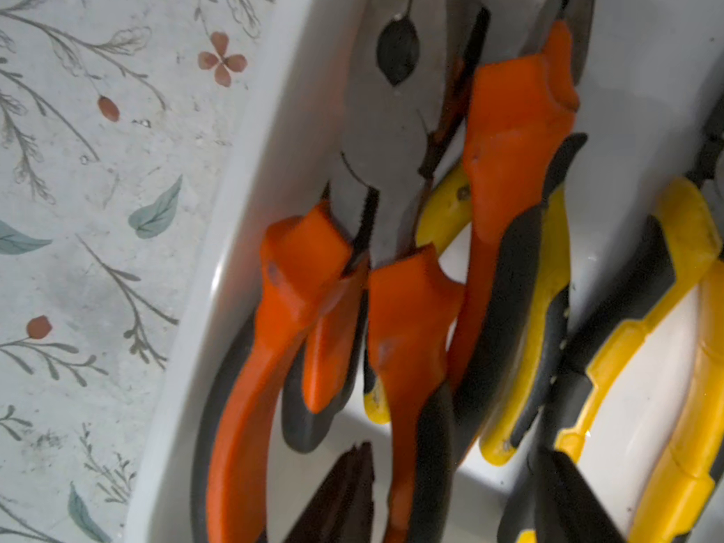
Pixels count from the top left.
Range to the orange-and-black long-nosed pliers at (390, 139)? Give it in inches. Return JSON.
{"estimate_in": 3}
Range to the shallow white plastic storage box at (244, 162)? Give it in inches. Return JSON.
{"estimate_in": 3}
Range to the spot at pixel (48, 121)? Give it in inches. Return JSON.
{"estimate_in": 7}
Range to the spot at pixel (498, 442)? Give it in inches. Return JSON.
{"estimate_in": 6}
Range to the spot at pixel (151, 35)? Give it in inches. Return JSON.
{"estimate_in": 6}
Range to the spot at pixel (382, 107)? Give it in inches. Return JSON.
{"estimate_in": 3}
